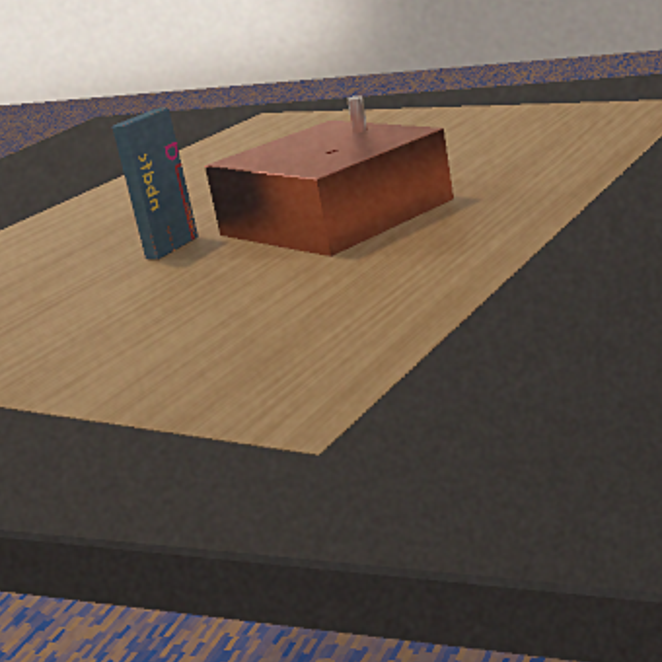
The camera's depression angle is 22°.
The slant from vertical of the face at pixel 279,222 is 0°.
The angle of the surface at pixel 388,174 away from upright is 0°.
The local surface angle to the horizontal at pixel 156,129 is 90°.
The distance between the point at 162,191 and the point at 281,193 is 3.4 in.
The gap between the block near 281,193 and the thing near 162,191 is 0.6 in.
